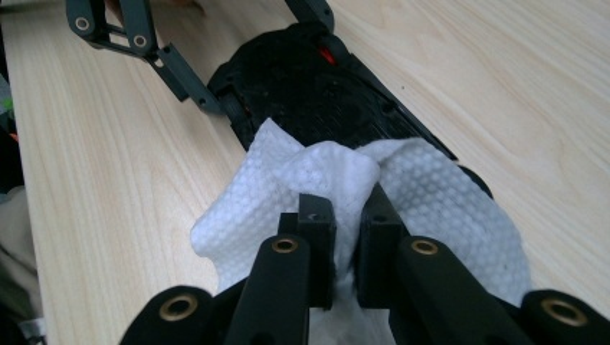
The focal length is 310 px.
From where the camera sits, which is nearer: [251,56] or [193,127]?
[251,56]

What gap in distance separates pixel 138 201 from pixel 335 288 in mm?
128

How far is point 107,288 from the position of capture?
0.479 ft

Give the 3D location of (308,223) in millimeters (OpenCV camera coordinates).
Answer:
(1, 12, 75)

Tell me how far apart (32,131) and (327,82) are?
0.630 feet

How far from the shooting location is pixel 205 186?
0.17 metres

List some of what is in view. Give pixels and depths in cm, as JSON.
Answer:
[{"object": "white embossed paper wipe", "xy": [403, 193], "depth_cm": 9.5}]

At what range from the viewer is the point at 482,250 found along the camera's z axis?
0.09 metres

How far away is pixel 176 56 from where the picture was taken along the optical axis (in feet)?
0.47

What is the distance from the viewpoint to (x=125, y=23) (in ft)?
0.44

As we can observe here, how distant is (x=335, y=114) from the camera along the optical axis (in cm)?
13.4

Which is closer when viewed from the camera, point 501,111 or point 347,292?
point 347,292

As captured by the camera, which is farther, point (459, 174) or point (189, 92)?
point (189, 92)

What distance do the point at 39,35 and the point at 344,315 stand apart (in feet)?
1.01

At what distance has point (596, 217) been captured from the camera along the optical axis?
13.5 centimetres

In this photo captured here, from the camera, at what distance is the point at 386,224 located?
73 millimetres

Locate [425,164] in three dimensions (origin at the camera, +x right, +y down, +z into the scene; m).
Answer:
(0.036, -0.003, 0.094)

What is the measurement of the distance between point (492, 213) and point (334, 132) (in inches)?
2.58
